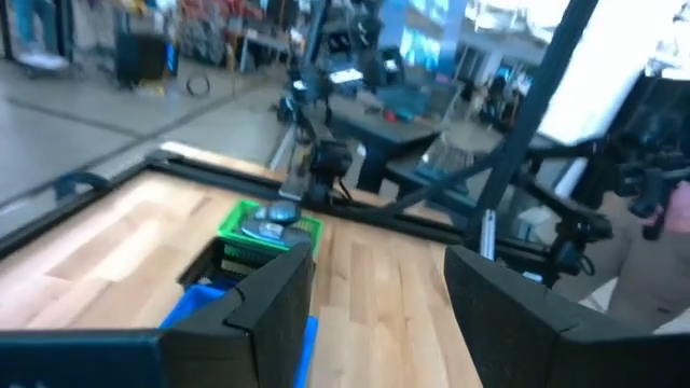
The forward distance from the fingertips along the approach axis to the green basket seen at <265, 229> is 0.373 meters.
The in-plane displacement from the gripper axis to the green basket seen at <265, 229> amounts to 0.133 meters left and 0.164 meters down.
